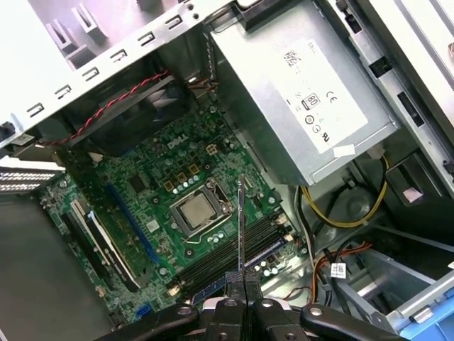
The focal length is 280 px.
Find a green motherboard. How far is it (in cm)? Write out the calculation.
Position in the image: (161, 202)
Opposite edges: (70, 246), (263, 179)
Apparent size = √((263 − 70)² + (246 − 179)²) = 204 px
Physical size ≈ 24.8 cm
Distance = focal length × physical size ÷ apparent size = 280 × 24.8 ÷ 204 = 34.0 cm
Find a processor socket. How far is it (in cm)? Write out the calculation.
Position in the image: (206, 207)
Opposite edges: (179, 226), (224, 194)
Apparent size = √((224 − 179)² + (226 − 194)²) = 55 px
Physical size ≈ 6.6 cm
Distance = focal length × physical size ÷ apparent size = 280 × 6.6 ÷ 55 = 33.6 cm
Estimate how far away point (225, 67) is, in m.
0.222
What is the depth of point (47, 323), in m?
0.254
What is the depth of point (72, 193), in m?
0.342
